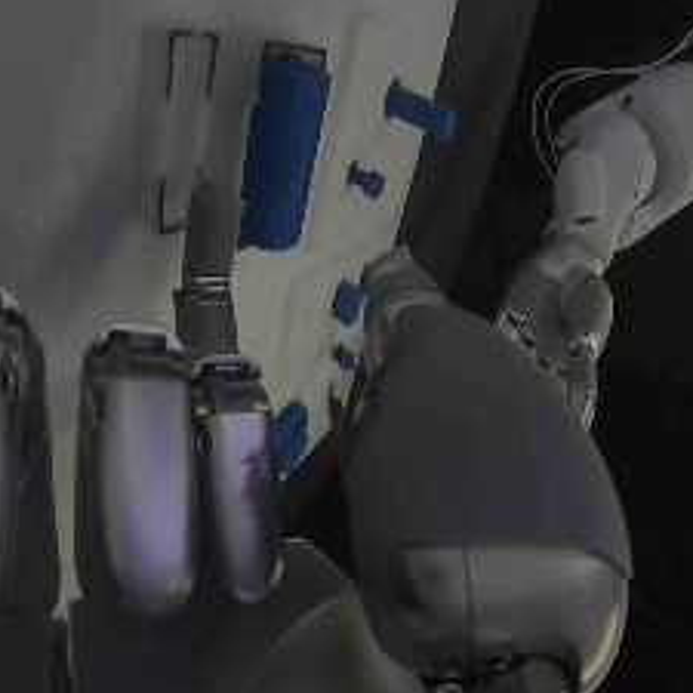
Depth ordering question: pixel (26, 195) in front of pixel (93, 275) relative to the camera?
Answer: Yes
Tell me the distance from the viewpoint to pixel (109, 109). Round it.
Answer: Roughly 10 centimetres
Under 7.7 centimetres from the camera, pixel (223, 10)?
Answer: No
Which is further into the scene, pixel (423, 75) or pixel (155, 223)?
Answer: Pixel (423, 75)
